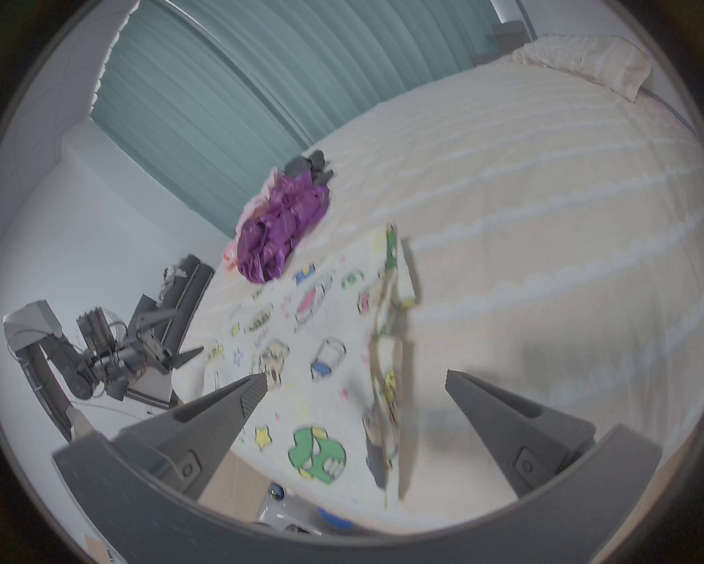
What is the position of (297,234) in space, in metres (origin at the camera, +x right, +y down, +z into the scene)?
(-0.100, -0.089, 0.342)

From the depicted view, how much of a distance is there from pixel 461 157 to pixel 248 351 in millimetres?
382

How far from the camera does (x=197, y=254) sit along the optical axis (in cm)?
174.4

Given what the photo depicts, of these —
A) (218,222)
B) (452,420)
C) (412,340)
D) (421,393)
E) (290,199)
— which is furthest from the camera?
(218,222)

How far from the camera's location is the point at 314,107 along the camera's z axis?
3.431ft

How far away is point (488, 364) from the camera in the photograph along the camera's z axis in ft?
0.335

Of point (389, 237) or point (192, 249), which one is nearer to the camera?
point (389, 237)

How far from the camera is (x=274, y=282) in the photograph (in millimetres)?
274

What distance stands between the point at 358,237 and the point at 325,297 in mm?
109

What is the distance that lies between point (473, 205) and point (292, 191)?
35.5cm

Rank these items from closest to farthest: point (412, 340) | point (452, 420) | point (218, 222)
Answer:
1. point (452, 420)
2. point (412, 340)
3. point (218, 222)

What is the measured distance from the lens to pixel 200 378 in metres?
0.328

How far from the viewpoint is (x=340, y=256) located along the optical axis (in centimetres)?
20.1

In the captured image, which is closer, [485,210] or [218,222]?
[485,210]

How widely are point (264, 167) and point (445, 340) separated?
1868 mm

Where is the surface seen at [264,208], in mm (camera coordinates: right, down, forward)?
(-229, -194, 452)

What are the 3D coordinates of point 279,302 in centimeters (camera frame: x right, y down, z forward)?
(-9.1, 2.5, 23.0)

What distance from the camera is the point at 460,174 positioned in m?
0.205

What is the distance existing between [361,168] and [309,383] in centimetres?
41.4

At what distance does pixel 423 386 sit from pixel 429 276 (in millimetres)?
92

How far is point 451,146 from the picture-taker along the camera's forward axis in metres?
0.247

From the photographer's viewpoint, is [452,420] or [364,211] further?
[364,211]

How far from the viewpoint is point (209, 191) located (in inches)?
61.28
